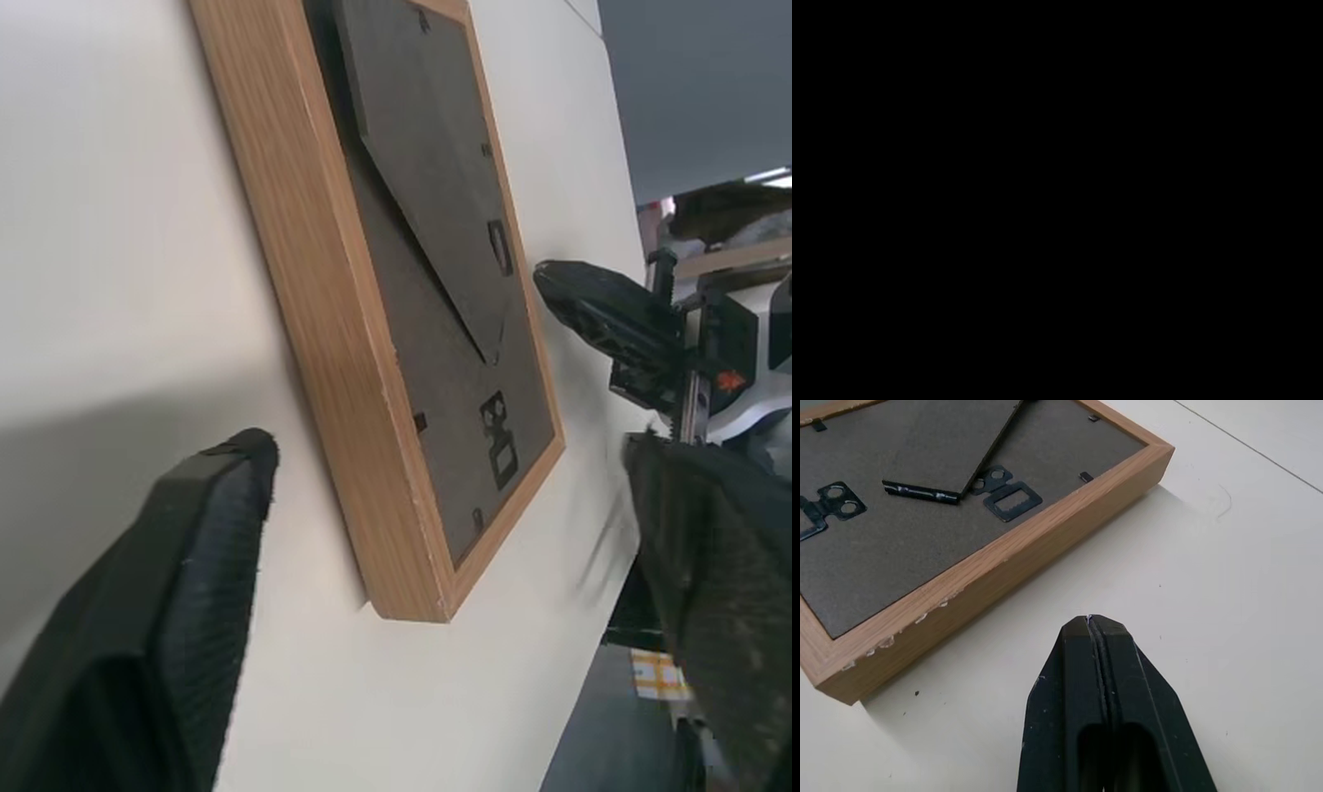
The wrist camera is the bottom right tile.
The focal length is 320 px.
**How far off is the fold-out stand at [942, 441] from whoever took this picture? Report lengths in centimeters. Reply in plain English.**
The camera sees the fold-out stand at [942, 441] at a depth of 14.9 cm.

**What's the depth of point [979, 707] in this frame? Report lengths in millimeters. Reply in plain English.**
From the viewpoint of this photo, point [979, 707] is 112 mm away.

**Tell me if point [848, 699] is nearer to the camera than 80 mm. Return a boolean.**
False

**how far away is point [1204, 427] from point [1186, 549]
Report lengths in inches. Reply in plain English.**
Point [1204, 427] lies at a distance from point [1186, 549] of about 4.9 in.

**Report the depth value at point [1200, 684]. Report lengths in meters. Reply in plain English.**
The estimated depth of point [1200, 684] from the camera is 0.123 m.

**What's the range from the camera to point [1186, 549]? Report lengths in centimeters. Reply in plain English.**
From where the picture was taken, point [1186, 549] is about 16.2 cm away.

